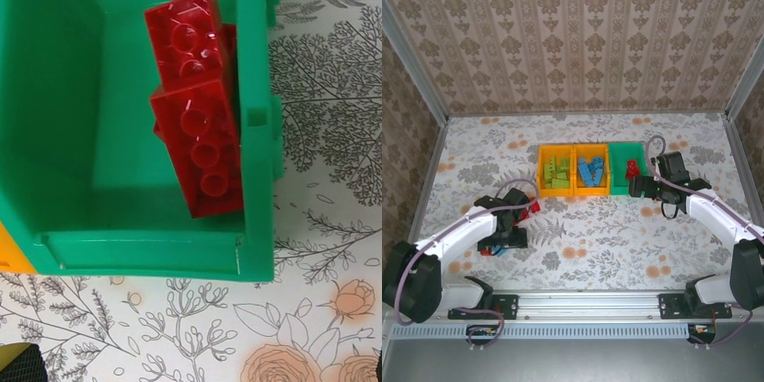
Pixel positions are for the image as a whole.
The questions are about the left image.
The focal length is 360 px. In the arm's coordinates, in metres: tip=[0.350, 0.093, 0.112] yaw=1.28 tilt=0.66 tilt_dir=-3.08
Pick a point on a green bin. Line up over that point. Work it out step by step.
Green bin: pixel (140, 249)
Spot straight below the gripper: (259, 320)
Error right in the picture ≈ -0.046 m
Error up in the picture ≈ 0.034 m
Picture right, in the arm's axes = (cos(yaw), sin(yaw)) = (cos(1.28), sin(1.28)) = (0.287, 0.958)
Picture up, in the arm's axes = (-sin(yaw), cos(yaw)) = (-0.958, 0.287)
Move = error right × picture right + error up × picture up = -0.046 × (0.287, 0.958) + 0.034 × (-0.958, 0.287) = (-0.046, -0.034) m
Target = tip + move = (0.350, 0.093) + (-0.046, -0.034) = (0.304, 0.059) m
Length of the move = √((-0.046)² + (-0.034)²) = 0.057 m
Lined up before moving (within 0.02 m)? 0.057 ≥ 0.02, so no
